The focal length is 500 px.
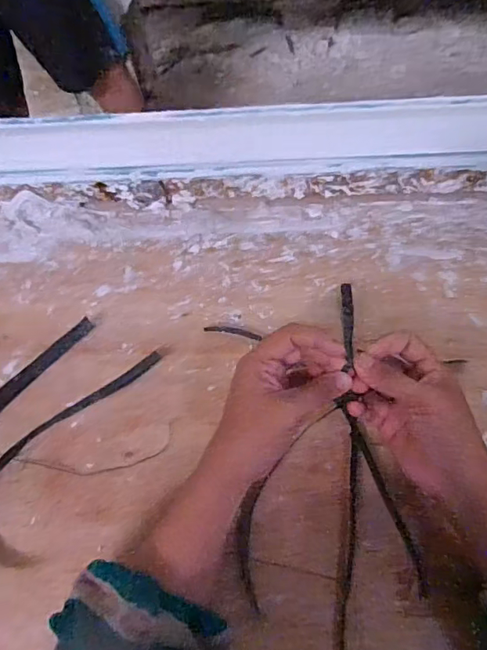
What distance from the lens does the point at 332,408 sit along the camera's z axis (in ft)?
1.343

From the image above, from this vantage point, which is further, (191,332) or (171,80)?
(171,80)

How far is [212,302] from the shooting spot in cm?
49.2

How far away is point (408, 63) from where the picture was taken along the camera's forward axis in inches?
83.67

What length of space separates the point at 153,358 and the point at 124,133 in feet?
0.758

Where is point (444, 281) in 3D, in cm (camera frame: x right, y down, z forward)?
(19.4, -4.2, 47.4)

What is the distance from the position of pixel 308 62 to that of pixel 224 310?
1999 millimetres

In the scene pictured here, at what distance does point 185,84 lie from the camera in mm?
2120

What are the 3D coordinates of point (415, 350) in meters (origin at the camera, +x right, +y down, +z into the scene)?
(0.126, 0.019, 0.356)

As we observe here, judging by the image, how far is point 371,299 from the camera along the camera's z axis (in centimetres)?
47.2

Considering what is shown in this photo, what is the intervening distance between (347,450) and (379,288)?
16.7cm

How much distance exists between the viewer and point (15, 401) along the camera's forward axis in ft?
1.482

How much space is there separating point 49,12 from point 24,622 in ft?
3.848

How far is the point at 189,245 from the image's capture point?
536 mm

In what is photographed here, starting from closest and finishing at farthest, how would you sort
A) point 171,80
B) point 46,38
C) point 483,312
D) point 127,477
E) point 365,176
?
1. point 127,477
2. point 483,312
3. point 365,176
4. point 46,38
5. point 171,80

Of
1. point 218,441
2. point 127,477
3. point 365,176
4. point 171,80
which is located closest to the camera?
point 218,441

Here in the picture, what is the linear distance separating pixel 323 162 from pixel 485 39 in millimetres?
2085

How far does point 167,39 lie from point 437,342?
2.092 m

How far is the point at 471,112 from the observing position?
1.753ft

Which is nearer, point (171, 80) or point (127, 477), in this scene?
point (127, 477)

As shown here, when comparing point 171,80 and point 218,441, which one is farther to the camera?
point 171,80

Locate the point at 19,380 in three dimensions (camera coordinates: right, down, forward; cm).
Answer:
(-19.7, 5.1, 46.2)

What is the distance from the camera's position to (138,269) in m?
0.526
